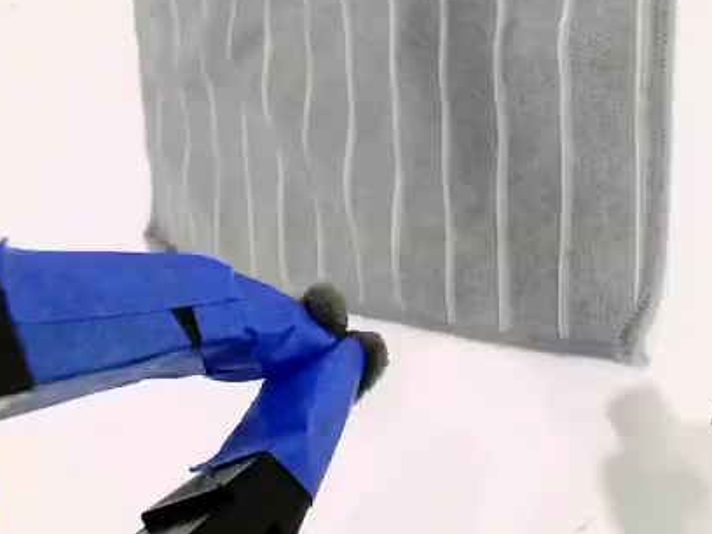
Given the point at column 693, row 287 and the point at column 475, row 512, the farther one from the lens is the point at column 475, row 512.
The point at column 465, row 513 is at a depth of 24.5 cm.
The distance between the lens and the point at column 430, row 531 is 25.5 cm.
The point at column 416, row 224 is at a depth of 25.9 cm.
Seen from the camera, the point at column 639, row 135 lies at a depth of 19.9 cm.
